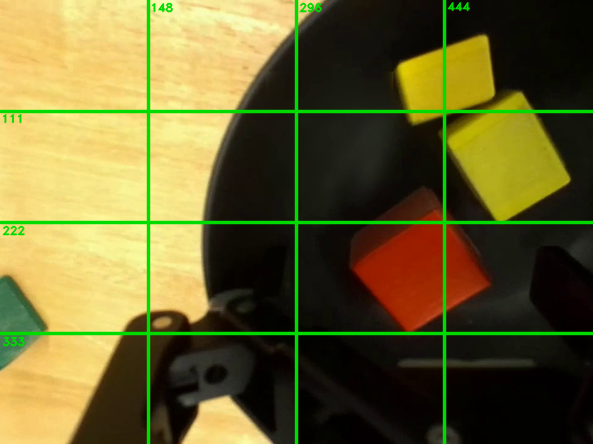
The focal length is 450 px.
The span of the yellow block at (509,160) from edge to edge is 28 mm.
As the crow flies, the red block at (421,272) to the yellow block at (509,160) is 46 mm.
